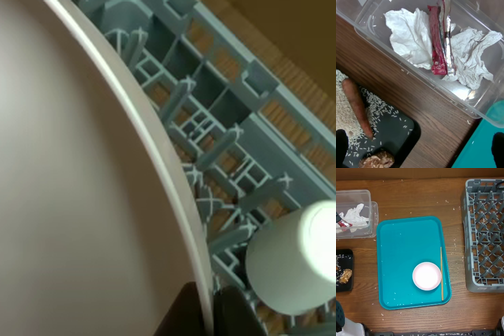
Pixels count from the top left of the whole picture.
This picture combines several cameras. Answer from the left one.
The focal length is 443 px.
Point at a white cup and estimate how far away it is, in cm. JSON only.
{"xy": [313, 260], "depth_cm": 28.7}
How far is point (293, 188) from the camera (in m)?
0.420
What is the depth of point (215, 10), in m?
0.527
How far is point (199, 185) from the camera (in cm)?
38.9
